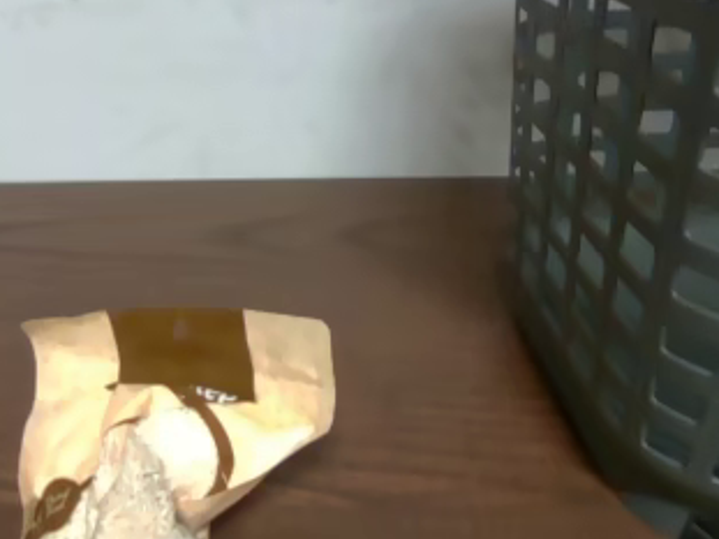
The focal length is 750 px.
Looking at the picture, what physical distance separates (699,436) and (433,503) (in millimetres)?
107

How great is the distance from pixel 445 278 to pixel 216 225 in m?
0.17

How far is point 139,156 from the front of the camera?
0.60m

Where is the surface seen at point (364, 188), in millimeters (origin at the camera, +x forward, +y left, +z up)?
(612, -1, 64)

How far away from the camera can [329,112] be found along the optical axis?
0.60 meters

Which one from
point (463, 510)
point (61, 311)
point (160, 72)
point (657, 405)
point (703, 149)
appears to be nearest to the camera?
point (703, 149)

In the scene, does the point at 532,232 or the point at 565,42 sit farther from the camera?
the point at 532,232

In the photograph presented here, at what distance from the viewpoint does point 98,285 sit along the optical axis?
467mm

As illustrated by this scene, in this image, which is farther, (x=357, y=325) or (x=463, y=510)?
(x=357, y=325)

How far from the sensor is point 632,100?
10.70 inches

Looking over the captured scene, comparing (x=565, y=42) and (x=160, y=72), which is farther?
(x=160, y=72)

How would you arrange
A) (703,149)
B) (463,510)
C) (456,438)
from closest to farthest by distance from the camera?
(703,149) < (463,510) < (456,438)

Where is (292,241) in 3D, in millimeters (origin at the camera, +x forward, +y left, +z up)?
(529, 49, 19)

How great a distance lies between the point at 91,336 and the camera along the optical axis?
0.34 m

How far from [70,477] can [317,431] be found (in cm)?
10.8

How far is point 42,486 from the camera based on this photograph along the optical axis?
304 mm

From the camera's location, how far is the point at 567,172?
0.34 m

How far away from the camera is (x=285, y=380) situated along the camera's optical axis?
321mm

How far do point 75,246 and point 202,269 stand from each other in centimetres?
10.0

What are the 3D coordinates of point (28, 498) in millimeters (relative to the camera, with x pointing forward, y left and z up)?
(300, 141, -98)

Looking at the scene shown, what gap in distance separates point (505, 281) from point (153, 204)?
0.883ft

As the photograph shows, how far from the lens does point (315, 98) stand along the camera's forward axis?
594 mm
